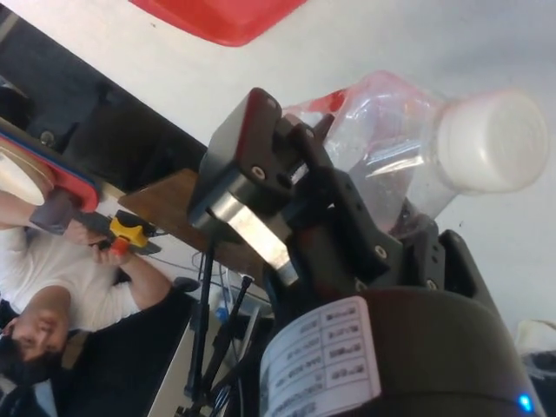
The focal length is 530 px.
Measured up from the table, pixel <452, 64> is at 0.0 cm.
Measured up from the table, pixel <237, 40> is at 1.8 cm.
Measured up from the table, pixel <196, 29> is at 2.2 cm.
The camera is 30.8 cm above the table.
